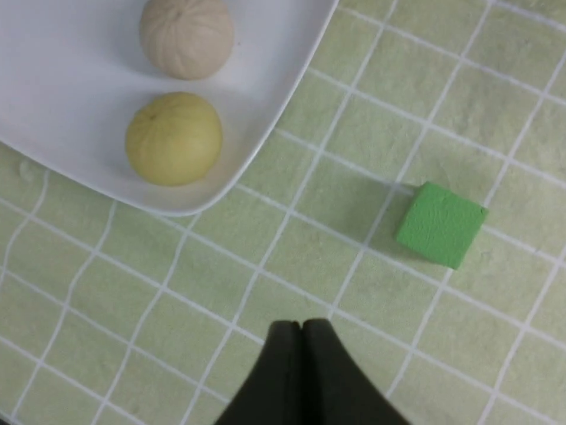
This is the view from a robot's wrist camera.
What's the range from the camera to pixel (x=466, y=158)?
Close to 12.1 inches.
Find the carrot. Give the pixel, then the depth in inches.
This photo doesn't show any carrot.
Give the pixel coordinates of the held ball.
I'd need a view that shows the held ball, and this one doesn't.
